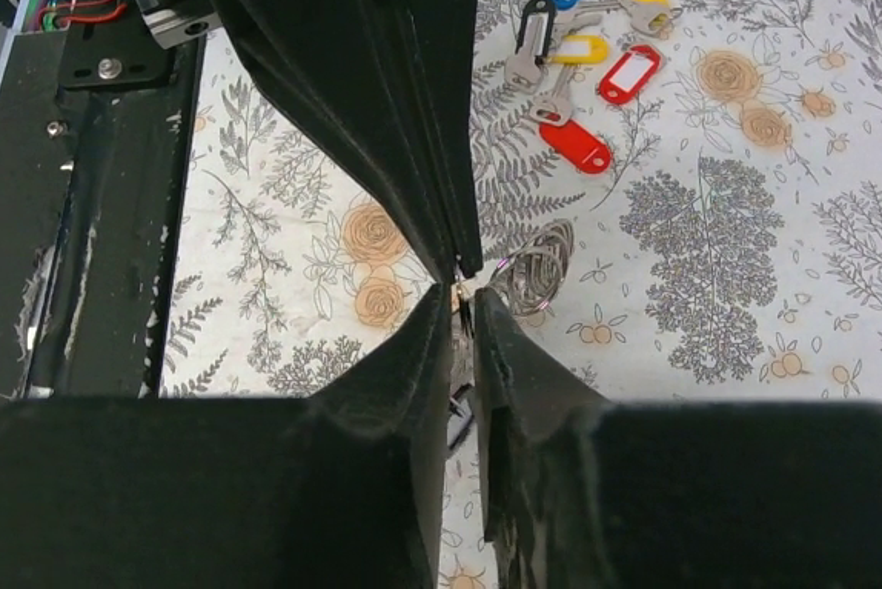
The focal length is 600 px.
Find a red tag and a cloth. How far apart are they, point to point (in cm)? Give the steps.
Red tag: at (573, 142), depth ≈ 35.5 cm
Cloth: at (764, 249), depth ≈ 32.7 cm
Offset in the image plane ≈ 11.8 cm
Depth offset = 35.5 − 32.7 = 2.8 cm
Straight-line distance = √(offset in the image plane² + depth offset²) = √(11.8² + 2.8²) = 12.1 cm
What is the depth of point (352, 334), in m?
0.315
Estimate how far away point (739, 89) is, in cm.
36.9
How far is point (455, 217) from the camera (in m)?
0.143
